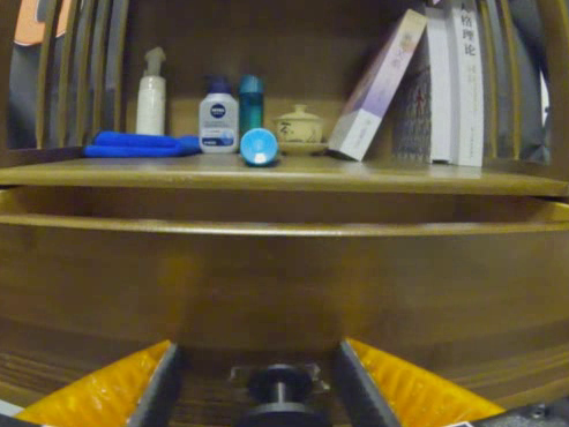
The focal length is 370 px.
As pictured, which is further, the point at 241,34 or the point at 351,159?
the point at 241,34

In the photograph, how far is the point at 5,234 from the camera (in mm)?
129

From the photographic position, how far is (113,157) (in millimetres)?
436

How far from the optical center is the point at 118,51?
0.518 metres

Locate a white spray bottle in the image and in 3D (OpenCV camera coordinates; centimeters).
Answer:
(151, 92), at (-20.4, -21.5, 52.3)

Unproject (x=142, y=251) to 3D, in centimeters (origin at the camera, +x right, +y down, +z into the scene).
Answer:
(-5.4, 1.7, 13.5)

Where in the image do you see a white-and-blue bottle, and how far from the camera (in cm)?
[217, 118], 54.0 cm

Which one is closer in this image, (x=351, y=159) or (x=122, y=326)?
(x=122, y=326)

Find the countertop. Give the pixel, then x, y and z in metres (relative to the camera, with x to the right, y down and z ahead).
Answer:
(457, 179), at (0.139, -0.030, 0.273)

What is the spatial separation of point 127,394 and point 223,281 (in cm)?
6.2

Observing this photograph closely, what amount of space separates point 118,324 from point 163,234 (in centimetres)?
5.5

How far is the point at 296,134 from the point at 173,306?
0.411 meters

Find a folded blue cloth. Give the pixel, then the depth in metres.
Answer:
(140, 144), 0.446 metres

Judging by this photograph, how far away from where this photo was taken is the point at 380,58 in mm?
449

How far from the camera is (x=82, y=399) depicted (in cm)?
8.9

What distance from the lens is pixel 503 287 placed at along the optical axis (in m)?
0.152

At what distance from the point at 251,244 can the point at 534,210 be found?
0.292 meters

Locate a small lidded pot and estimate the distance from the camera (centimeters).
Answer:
(300,128), 50.8 centimeters

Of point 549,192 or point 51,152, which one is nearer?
point 549,192

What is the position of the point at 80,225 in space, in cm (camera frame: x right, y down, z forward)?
(-8.1, 0.6, 13.2)

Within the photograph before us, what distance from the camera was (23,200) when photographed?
0.905 ft

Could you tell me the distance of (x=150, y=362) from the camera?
126 mm
